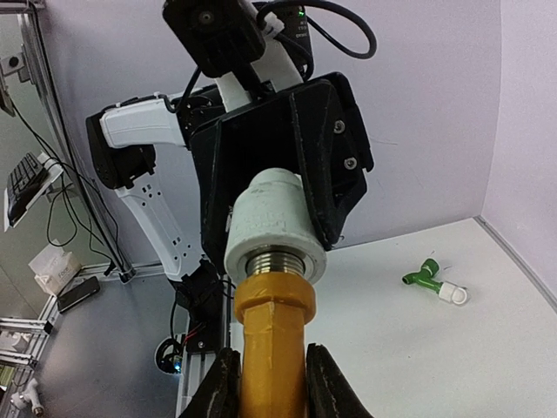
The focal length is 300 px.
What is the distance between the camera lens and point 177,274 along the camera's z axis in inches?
19.81

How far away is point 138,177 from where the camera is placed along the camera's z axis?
444 mm

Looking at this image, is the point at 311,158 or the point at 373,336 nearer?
the point at 311,158

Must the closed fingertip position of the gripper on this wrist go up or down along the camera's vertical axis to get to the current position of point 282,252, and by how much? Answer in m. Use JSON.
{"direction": "up", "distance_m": 0.037}

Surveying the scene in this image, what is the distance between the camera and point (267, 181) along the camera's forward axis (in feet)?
0.39

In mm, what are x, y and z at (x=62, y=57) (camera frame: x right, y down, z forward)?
(-445, -321, 471)

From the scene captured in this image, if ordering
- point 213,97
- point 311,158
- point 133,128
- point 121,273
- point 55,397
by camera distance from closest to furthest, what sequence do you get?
point 311,158, point 213,97, point 133,128, point 55,397, point 121,273

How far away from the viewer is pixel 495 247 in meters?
0.63

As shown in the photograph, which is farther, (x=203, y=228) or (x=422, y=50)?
(x=422, y=50)

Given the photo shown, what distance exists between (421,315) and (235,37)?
59.3 centimetres

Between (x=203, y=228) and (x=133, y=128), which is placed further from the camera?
(x=133, y=128)

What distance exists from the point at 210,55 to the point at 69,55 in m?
0.58

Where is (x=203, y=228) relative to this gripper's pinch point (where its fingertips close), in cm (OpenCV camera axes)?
(-2.9, -4.4, 2.1)

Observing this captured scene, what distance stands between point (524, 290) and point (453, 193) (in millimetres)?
326

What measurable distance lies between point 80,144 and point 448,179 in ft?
2.99

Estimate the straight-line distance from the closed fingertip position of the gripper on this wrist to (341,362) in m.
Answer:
0.47

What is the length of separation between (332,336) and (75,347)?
0.59 meters

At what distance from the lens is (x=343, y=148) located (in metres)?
0.14

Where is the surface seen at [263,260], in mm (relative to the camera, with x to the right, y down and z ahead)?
(-3, 17, 96)

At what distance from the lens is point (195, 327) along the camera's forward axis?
1.883 ft

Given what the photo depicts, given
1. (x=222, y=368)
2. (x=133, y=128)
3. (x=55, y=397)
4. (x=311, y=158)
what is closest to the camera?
(x=222, y=368)

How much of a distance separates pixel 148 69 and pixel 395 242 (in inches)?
27.69

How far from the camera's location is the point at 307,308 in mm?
90

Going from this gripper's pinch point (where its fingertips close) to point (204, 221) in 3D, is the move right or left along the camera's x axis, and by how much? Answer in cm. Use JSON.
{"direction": "left", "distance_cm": 2.9}

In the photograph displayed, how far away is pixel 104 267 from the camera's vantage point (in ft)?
2.57

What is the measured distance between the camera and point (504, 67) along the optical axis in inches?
20.77

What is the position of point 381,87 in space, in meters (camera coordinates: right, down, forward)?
(0.230, -0.256, 0.567)
